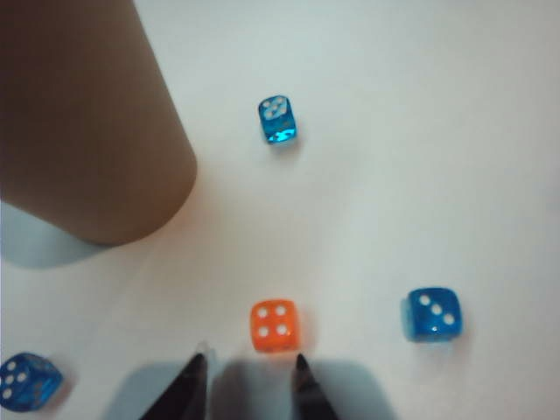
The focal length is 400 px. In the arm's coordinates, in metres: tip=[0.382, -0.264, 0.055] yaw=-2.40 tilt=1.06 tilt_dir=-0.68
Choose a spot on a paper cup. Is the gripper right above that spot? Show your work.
Paper cup: at (83, 122)
Going straight down, the gripper lands at: (266, 379)
Error right in the image ≈ -0.027 m
Error up in the image ≈ 0.045 m
Image right, in the arm's axes = (cos(yaw), sin(yaw)) = (cos(-2.40), sin(-2.40)) = (-0.737, -0.675)
Image up, in the arm's axes = (-sin(yaw), cos(yaw)) = (0.675, -0.737)
Move = error right × image right + error up × image up = -0.027 × (-0.737, -0.675) + 0.045 × (0.675, -0.737) = (0.050, -0.015) m
Goal = tip + move = (0.382, -0.264) + (0.050, -0.015) = (0.432, -0.279) m
Distance to move = √(0.050² + (-0.015)²) = 0.052 m
Lined up (within 0.02 m)? 0.052 ≥ 0.02, so no
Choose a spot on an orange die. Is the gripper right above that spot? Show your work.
Orange die: at (276, 326)
Going straight down, the gripper lands at: (266, 379)
Error right in the image ≈ 0.005 m
Error up in the image ≈ 0.010 m
Image right, in the arm's axes = (cos(yaw), sin(yaw)) = (cos(-2.40), sin(-2.40)) = (-0.737, -0.675)
Image up, in the arm's axes = (-sin(yaw), cos(yaw)) = (0.675, -0.737)
Move = error right × image right + error up × image up = 0.005 × (-0.737, -0.675) + 0.010 × (0.675, -0.737) = (0.003, -0.011) m
Goal = tip + move = (0.382, -0.264) + (0.003, -0.011) = (0.385, -0.275) m
Distance to move = √(0.003² + (-0.011)²) = 0.011 m
Lined up (within 0.02 m)? 0.011 < 0.02, so yes
